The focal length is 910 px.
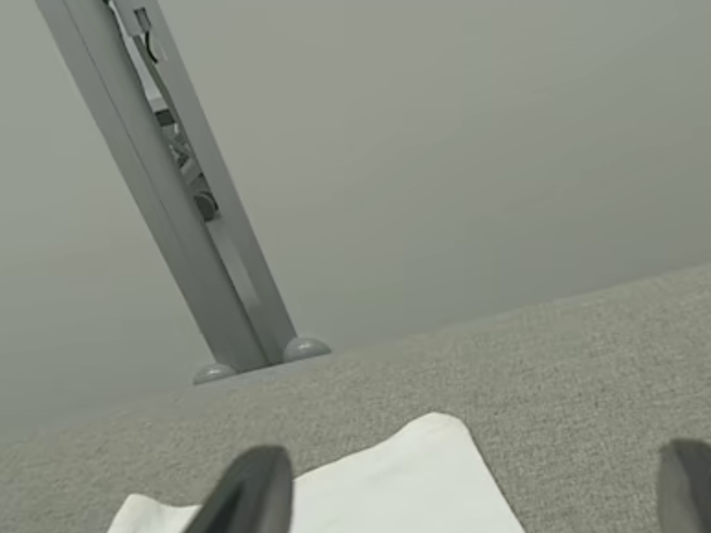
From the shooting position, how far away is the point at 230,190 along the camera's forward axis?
2.262 ft

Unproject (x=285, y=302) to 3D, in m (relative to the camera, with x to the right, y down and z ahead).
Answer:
(-0.053, 0.029, 0.725)

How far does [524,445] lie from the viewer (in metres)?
0.290

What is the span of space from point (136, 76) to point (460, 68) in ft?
0.724

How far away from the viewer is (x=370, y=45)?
2.063ft

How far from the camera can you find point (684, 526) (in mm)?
89

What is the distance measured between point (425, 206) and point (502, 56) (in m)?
0.119

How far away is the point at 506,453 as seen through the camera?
0.950 feet

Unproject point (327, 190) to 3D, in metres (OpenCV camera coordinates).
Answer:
(-0.018, -0.053, 0.678)

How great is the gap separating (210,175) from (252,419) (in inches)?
13.47

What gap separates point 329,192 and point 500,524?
449mm

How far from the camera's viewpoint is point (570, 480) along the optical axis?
26.5cm

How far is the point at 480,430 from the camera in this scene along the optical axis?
1.010 feet

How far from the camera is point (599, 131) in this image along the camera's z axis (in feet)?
2.049

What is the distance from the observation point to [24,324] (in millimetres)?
742

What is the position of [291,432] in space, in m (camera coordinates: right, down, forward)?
(-0.025, 0.065, 0.351)

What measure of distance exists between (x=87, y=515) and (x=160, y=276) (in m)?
0.388

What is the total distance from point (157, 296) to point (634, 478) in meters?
0.519
